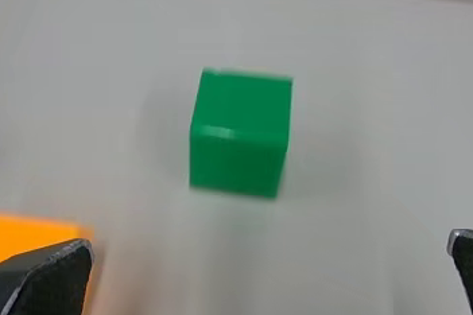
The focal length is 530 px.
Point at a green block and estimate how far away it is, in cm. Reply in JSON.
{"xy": [240, 123], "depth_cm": 15.2}
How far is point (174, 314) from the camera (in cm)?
14.2
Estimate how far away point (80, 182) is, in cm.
16.3
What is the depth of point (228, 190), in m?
0.167
